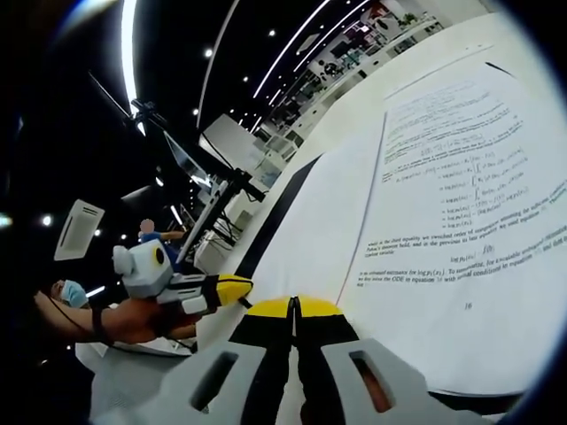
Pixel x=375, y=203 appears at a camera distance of 13 centimeters.
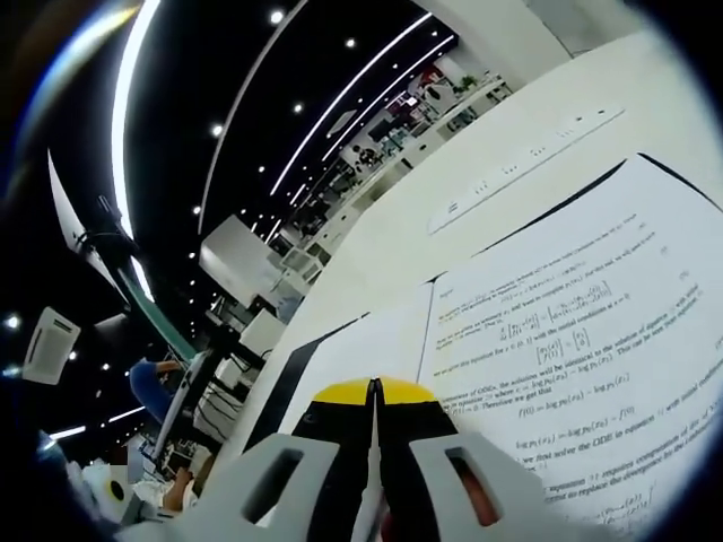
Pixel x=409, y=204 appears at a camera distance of 50 centimeters.
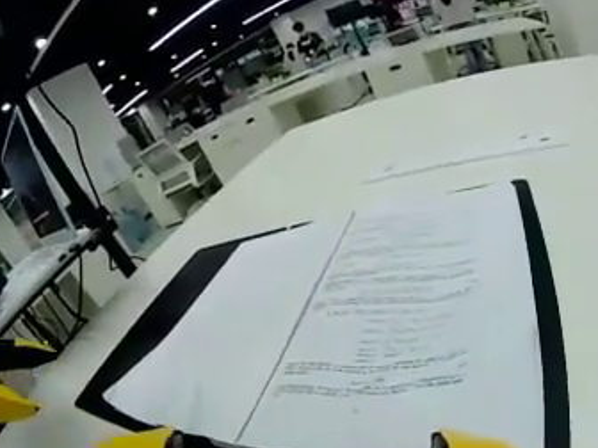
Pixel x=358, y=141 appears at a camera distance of 74 centimeters.
